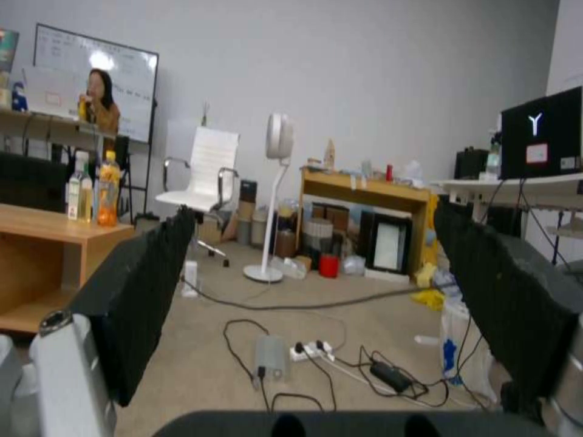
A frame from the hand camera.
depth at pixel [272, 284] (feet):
7
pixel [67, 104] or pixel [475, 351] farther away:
pixel [67, 104]
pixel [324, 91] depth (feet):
13
